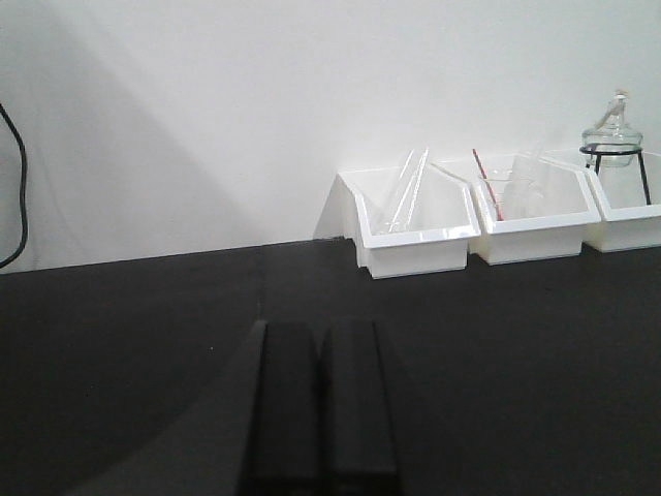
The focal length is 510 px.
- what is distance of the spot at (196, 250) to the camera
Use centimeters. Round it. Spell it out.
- eighty-seven centimetres
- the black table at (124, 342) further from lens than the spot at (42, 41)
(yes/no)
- no
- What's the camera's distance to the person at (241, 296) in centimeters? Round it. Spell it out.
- no person in this image
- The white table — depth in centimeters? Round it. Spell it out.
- no white table visible
